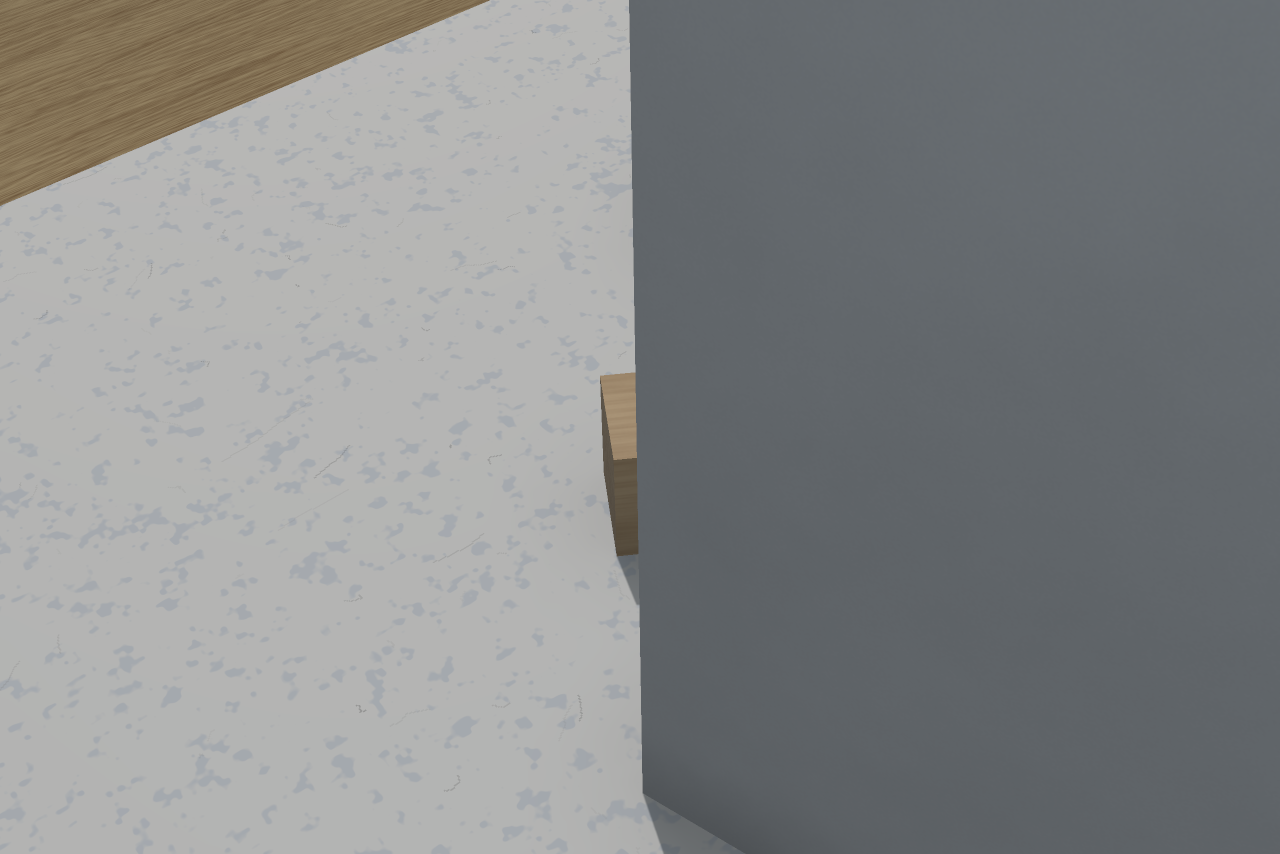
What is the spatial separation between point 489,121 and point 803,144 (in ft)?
1.453

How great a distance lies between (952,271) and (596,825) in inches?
9.28

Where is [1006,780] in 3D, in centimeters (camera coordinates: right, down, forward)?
(8.1, 7.8, 35.1)

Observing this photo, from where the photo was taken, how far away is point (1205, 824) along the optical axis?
0.321 m

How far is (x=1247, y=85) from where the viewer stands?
0.724 ft

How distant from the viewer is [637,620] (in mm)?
502

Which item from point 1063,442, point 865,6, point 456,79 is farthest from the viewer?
point 456,79

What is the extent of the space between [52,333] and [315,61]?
167.6cm

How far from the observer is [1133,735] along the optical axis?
31.7cm

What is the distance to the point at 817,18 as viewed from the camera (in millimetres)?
256

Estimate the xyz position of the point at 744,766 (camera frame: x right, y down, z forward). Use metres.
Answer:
(0.027, 0.089, 0.414)

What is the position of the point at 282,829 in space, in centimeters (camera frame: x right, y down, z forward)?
(-10.1, 11.4, 45.0)

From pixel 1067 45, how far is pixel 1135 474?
3.17 inches

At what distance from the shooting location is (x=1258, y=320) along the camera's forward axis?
0.795 feet

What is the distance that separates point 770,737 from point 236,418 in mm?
258

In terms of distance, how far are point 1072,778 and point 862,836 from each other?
0.079m

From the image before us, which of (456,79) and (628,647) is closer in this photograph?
(628,647)

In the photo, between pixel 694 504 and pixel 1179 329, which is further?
pixel 694 504

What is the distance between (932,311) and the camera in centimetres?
28.0

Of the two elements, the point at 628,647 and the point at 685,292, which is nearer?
the point at 685,292

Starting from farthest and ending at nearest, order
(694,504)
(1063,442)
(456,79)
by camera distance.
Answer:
1. (456,79)
2. (694,504)
3. (1063,442)

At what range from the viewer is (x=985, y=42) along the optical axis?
0.790 feet

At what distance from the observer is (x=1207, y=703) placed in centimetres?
29.9
